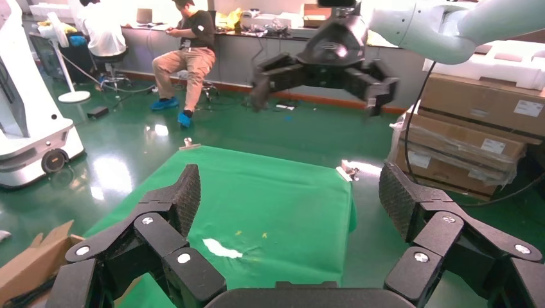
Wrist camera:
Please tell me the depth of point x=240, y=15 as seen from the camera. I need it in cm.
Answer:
Close to 309.5 centimeters.
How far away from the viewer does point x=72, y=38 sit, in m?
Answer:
3.364 meters, roughly.
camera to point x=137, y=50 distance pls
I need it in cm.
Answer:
That's 368.9 centimeters.
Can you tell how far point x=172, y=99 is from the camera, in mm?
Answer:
The depth is 3168 millimeters.
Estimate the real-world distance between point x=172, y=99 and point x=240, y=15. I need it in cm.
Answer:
Roughly 121.2 centimeters in a straight line.
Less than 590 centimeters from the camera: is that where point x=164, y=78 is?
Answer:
Yep.
